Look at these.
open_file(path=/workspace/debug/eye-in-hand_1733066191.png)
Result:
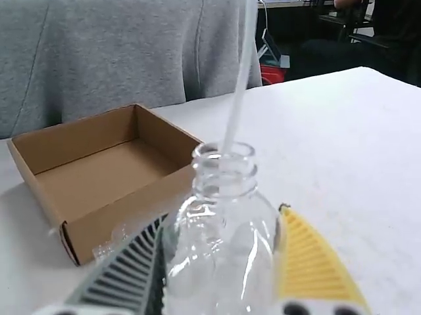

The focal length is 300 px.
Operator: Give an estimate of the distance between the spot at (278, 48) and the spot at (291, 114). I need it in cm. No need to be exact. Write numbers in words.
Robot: One hundred forty-four centimetres.
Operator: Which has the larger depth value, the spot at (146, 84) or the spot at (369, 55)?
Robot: The spot at (369, 55).
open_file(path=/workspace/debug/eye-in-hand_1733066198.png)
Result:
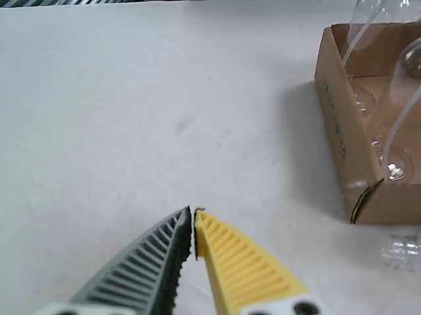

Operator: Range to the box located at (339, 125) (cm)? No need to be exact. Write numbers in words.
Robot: Twenty-seven centimetres.
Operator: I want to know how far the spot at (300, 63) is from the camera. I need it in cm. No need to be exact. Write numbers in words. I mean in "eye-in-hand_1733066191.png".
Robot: One hundred sixty-three centimetres.
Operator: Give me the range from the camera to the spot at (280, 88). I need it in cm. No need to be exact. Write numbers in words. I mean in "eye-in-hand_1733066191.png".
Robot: Fifty-eight centimetres.
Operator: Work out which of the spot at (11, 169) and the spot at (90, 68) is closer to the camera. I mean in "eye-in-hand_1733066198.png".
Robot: The spot at (11, 169).
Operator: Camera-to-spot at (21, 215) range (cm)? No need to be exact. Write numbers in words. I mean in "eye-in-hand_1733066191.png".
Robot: Twenty-nine centimetres.
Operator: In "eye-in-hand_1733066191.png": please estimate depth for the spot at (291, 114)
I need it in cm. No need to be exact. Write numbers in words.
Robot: Forty-nine centimetres.
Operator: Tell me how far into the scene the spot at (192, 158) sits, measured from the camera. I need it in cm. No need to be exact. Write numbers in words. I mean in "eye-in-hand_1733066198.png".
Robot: Thirty centimetres.
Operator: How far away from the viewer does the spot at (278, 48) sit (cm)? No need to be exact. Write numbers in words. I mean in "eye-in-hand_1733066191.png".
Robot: One hundred seventy-seven centimetres.
